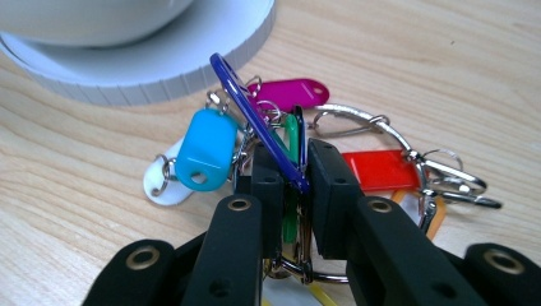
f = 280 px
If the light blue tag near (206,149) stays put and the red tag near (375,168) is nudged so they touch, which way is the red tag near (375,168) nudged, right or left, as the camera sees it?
left
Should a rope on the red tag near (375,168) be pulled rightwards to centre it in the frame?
no
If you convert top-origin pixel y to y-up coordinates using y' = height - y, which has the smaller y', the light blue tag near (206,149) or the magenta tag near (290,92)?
the light blue tag
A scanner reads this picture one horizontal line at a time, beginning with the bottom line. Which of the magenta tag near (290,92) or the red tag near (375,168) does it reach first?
the red tag
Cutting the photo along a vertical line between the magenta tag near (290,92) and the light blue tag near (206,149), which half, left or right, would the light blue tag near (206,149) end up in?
left
